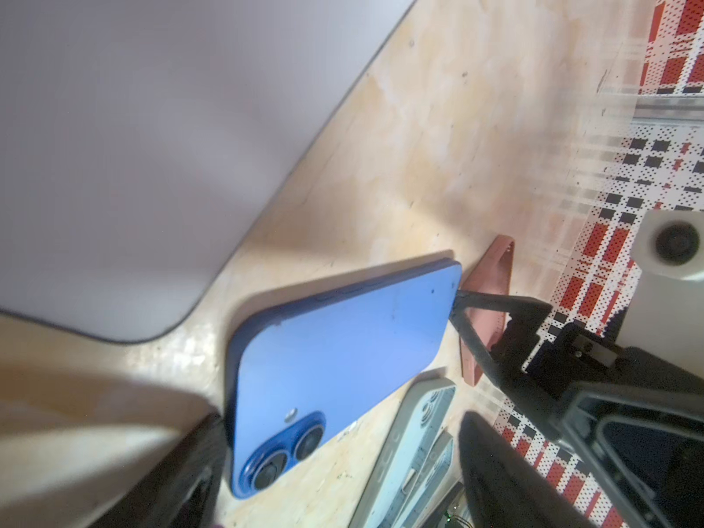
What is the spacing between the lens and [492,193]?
197 millimetres

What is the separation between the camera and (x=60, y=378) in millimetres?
61

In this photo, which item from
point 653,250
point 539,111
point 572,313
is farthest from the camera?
point 572,313

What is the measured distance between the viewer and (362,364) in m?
0.137

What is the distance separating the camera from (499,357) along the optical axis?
211 mm

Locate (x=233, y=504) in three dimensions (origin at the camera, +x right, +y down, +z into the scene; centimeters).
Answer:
(-4.6, 8.8, 11.5)

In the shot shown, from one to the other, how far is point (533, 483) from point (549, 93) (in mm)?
234

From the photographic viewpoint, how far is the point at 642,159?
61.8 centimetres

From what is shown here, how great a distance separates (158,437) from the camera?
8.2cm

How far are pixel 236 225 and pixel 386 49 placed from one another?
0.225 ft

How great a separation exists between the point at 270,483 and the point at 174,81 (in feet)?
0.404

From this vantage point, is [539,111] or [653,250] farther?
[539,111]

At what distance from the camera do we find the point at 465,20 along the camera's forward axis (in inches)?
4.59

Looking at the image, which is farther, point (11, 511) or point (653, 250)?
point (653, 250)

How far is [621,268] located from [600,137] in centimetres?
33.9

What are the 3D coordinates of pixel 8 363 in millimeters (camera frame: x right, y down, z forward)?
(-64, 17, 54)

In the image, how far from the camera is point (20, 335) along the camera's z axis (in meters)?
0.054
